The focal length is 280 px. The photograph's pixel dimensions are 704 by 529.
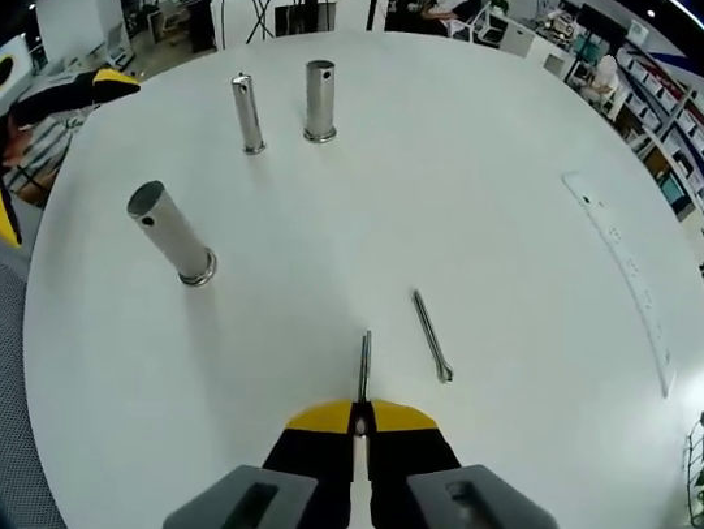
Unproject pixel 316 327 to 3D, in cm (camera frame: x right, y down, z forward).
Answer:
(-1.9, 3.3, 14.2)

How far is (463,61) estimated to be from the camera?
376 mm

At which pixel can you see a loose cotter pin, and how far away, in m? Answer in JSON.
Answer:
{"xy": [432, 334], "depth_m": 0.145}

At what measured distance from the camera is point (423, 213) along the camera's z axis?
185mm

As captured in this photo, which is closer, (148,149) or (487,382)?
(487,382)

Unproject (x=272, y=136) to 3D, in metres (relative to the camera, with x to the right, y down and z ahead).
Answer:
(-0.067, -0.111, 0.211)

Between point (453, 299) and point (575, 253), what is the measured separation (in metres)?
0.149

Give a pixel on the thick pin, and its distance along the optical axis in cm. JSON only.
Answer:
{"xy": [175, 233], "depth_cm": 11.0}

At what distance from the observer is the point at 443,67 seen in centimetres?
33.9

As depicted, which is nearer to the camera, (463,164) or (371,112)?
(463,164)

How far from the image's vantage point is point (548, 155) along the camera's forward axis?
257mm

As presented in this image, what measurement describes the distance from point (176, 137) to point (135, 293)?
0.165 metres

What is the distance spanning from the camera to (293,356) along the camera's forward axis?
0.134m

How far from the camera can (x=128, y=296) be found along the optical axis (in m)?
0.137

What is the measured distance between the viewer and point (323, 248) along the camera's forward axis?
165 mm

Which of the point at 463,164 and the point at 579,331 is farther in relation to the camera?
the point at 463,164

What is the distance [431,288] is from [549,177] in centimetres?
21.6

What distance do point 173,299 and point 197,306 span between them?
0.019 m

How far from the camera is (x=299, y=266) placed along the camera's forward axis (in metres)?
0.158
